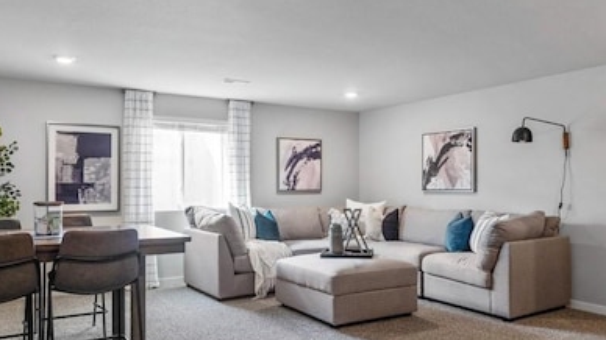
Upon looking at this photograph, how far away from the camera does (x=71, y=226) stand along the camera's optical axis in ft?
11.4

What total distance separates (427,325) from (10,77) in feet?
14.7

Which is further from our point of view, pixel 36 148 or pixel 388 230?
pixel 388 230

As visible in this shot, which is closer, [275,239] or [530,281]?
[530,281]

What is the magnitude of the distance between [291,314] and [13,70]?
3397 mm

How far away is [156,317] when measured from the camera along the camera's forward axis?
166 inches

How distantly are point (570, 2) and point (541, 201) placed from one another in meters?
2.57

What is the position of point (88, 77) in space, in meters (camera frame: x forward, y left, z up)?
(4.87, 2.10, 0.91)

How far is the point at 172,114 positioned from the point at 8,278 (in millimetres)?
3784

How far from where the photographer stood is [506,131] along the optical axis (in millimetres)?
5655

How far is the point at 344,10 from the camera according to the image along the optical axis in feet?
10.7

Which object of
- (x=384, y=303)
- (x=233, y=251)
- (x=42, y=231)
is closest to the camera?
(x=42, y=231)

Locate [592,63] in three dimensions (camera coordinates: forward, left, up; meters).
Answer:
(4.83, -2.48, 0.91)

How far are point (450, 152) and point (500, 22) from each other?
2726mm

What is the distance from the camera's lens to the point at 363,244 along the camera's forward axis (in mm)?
5234

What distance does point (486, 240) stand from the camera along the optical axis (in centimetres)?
453

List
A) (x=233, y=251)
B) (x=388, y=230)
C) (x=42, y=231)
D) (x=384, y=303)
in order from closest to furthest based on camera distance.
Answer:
(x=42, y=231) → (x=384, y=303) → (x=233, y=251) → (x=388, y=230)

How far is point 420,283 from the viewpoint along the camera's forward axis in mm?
5239

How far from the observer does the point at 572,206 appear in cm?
508

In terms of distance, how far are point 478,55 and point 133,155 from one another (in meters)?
3.49

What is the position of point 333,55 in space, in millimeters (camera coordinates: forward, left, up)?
(4326, -232, 930)

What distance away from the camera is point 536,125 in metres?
5.40

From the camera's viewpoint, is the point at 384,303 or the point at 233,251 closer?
the point at 384,303
